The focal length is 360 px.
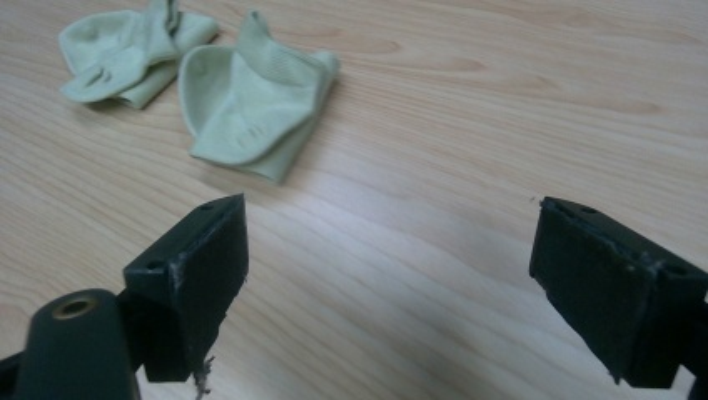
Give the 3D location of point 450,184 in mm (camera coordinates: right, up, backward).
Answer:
(44, 7, -164)

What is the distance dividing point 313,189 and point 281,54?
7.3 centimetres

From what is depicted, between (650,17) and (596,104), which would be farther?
(650,17)

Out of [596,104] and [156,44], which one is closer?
[596,104]

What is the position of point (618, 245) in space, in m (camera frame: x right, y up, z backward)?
(0.051, -0.009, -0.069)

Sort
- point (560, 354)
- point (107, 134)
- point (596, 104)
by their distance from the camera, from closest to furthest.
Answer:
point (560, 354) < point (596, 104) < point (107, 134)

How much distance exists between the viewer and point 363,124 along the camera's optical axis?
0.619 feet

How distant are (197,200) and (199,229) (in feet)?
0.351

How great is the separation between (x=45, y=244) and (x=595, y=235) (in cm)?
21.8

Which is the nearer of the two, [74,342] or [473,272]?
[74,342]

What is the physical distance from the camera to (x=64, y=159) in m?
0.199

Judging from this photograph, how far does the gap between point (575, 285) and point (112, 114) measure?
0.801ft

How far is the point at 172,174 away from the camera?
18.4 centimetres

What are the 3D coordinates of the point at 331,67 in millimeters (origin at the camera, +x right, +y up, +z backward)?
(-12, 71, -194)

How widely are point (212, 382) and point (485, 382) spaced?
0.095 meters

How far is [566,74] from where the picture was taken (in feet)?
0.631

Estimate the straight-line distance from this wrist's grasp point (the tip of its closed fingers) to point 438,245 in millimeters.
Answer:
47

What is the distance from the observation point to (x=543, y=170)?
0.163 metres

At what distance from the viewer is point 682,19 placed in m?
0.205

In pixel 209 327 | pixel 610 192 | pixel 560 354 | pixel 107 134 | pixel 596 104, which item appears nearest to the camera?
pixel 209 327

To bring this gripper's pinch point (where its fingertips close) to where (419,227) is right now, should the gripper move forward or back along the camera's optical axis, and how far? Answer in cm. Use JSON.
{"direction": "forward", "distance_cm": 4.2}

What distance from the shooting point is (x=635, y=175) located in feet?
0.514

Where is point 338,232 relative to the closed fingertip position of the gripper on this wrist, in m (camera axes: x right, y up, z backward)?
(-0.015, -0.008, -0.045)

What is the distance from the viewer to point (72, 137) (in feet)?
0.680

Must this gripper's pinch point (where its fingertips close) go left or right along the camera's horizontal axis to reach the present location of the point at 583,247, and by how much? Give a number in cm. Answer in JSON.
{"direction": "right", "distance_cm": 4.0}

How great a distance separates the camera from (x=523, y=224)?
150 millimetres

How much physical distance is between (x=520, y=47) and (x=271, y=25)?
158mm
